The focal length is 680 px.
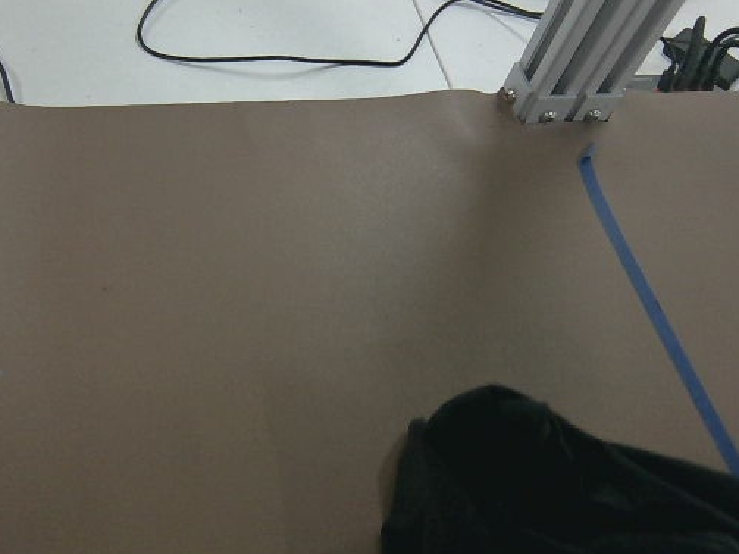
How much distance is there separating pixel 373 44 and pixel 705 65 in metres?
0.286

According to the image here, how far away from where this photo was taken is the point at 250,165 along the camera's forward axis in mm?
368

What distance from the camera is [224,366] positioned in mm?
304

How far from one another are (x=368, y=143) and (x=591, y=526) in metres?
0.242

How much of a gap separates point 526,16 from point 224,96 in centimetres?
32.5

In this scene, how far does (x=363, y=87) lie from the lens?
581mm

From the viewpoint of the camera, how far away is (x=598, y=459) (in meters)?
0.235

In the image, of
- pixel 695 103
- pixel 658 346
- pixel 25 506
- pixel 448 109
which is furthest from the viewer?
pixel 695 103

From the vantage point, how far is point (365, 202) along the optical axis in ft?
1.219

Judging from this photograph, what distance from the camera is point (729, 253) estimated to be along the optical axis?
0.411 meters

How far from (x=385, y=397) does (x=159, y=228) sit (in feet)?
0.453

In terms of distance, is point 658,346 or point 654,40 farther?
point 654,40

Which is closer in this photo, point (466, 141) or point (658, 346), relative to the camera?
point (658, 346)

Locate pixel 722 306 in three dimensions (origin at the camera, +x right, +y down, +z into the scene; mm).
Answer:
(196, 16, 387)

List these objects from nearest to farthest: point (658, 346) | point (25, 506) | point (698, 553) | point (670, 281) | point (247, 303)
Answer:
point (698, 553)
point (25, 506)
point (247, 303)
point (658, 346)
point (670, 281)

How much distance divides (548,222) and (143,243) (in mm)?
222

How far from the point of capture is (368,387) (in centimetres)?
31.4

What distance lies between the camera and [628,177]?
1.400 ft

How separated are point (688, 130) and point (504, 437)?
32.3cm

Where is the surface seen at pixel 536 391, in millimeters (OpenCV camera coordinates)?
(80, 55, 332)

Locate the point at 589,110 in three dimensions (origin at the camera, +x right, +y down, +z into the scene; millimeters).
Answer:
(136, -103, 429)

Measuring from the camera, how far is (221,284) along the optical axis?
12.82 inches

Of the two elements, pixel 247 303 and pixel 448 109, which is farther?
pixel 448 109
